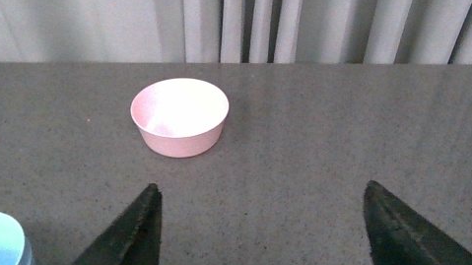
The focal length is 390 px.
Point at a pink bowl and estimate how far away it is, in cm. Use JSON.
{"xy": [179, 114], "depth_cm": 53.8}
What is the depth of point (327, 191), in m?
0.431
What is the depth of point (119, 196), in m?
0.424
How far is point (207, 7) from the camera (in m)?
0.604
